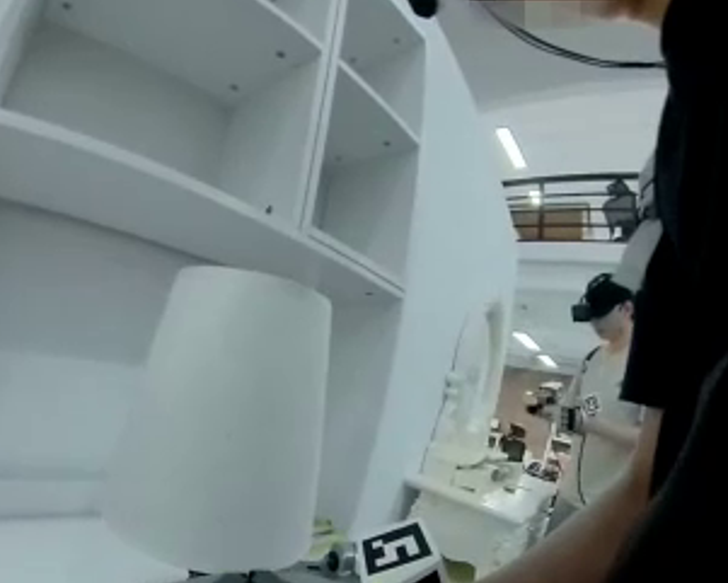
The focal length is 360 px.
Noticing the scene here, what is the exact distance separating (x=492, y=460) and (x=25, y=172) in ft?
6.297

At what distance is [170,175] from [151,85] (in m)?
0.372

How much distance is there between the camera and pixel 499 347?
2.239 m

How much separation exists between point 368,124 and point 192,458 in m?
0.743

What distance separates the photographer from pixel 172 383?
0.187m

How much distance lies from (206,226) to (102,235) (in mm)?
204

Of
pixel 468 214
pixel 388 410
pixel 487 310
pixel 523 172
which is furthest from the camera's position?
pixel 523 172

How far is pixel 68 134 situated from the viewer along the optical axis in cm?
28.5

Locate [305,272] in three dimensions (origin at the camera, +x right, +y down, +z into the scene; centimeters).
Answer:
(-10.0, -3.6, 65.9)

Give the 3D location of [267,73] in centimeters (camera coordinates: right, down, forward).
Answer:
(-14.6, -39.5, 63.4)

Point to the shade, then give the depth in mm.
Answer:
(230, 412), 186 mm

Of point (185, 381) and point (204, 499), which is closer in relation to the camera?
point (204, 499)

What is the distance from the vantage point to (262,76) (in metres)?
0.639

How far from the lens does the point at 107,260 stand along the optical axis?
52.0cm

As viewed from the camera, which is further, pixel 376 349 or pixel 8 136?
pixel 376 349

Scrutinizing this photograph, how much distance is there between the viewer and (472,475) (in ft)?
4.844

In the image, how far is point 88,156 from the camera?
30.9cm

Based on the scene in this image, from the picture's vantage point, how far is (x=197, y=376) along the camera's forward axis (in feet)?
0.619
